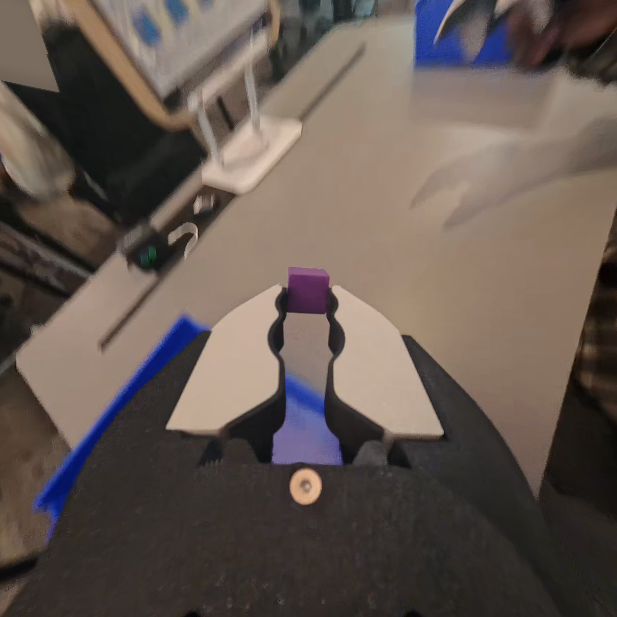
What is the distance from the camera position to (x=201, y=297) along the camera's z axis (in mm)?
440

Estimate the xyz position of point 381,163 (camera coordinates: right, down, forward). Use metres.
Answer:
(0.137, -0.270, 0.482)

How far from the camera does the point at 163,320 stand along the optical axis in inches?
17.20

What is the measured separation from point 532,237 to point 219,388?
0.440 metres

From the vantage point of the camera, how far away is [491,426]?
0.065m

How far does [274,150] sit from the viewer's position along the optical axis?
22.88 inches

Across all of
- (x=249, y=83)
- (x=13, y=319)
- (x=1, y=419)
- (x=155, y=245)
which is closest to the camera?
(x=155, y=245)

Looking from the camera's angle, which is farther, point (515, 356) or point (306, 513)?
point (515, 356)

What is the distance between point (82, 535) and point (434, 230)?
441 millimetres

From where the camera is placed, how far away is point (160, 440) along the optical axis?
6.0 cm

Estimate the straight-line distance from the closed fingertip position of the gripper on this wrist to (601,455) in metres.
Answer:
0.374

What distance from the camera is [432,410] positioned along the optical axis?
0.225 ft

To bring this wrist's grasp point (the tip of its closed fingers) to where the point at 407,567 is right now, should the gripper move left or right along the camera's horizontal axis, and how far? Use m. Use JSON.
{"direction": "right", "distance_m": 0.016}

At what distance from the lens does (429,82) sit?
56.1 centimetres

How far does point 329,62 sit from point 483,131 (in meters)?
0.517

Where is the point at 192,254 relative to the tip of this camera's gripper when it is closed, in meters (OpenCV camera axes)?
(-0.223, -0.095, 0.353)

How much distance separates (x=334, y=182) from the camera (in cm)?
49.1

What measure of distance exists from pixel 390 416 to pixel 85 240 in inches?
103.84

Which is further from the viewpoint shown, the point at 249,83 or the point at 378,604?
the point at 249,83

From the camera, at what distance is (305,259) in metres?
0.423

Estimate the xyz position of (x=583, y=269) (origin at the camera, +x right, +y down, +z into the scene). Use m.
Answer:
(0.332, -0.047, 0.312)

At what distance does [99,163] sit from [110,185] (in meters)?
0.085

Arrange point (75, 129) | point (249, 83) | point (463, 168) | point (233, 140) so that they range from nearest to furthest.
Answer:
point (463, 168) → point (249, 83) → point (233, 140) → point (75, 129)

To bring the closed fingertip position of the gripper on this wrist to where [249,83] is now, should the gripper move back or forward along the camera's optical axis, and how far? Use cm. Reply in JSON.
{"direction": "forward", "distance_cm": 39.4}

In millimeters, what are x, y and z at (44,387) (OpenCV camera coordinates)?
(-443, 132, 433)

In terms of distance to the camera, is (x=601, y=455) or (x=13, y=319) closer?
(x=601, y=455)

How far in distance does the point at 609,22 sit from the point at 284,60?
3157mm
